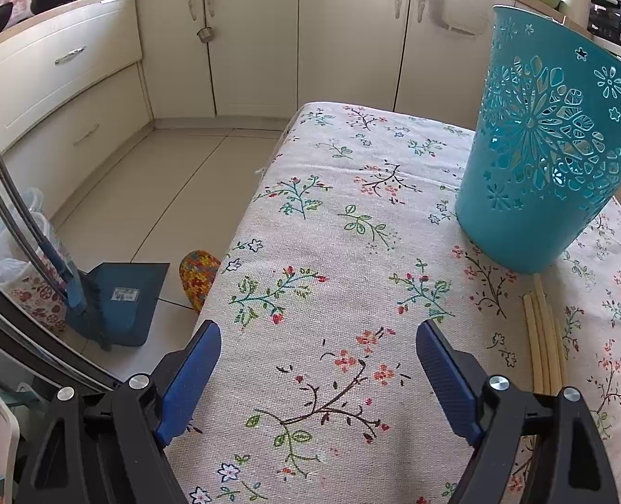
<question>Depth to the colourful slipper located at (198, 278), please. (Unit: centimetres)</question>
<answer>51.6 cm</answer>
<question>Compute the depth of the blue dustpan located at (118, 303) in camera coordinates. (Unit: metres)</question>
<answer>0.580 m</answer>
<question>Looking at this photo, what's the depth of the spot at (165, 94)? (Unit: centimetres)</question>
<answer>102.4 cm</answer>
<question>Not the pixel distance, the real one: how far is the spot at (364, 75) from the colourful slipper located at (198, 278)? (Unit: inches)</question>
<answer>33.7 in</answer>
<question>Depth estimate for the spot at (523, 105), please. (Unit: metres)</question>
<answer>0.102 m</answer>
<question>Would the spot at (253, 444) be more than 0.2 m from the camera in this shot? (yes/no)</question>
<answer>No</answer>
